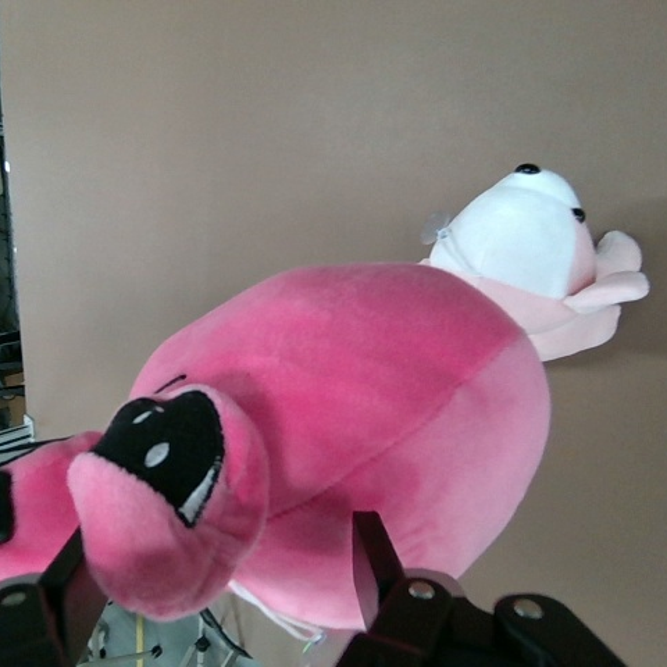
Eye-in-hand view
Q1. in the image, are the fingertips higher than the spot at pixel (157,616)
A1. Yes.

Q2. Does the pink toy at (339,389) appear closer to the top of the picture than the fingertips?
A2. Yes.

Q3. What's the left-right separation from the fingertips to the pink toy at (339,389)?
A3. Probably 33 mm right.

